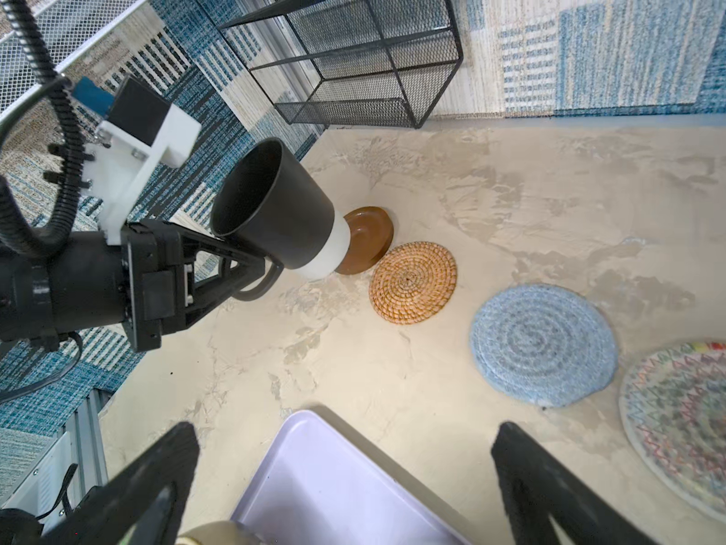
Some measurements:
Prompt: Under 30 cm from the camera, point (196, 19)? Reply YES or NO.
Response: NO

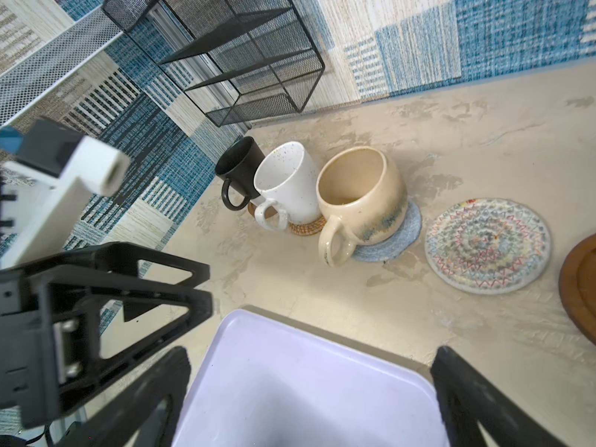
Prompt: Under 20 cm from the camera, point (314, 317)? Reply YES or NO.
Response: NO

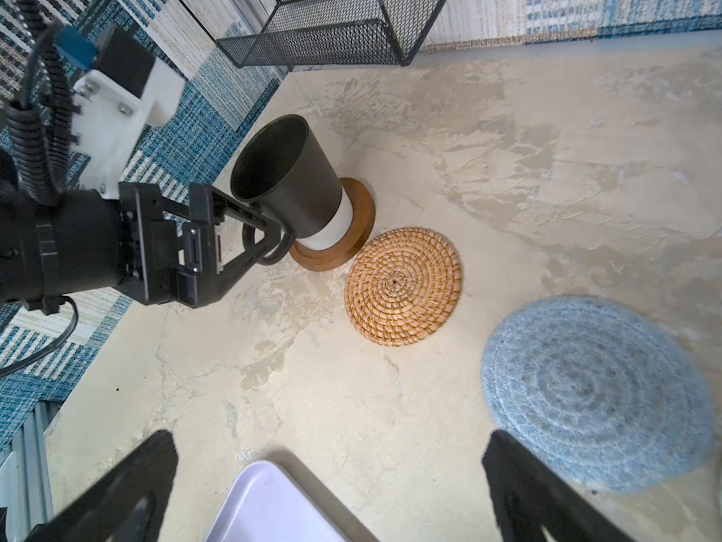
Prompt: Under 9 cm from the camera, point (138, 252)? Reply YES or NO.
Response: NO

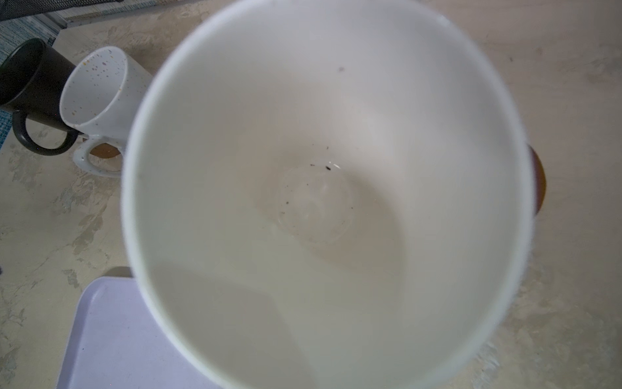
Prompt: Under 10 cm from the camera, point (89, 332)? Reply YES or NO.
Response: NO

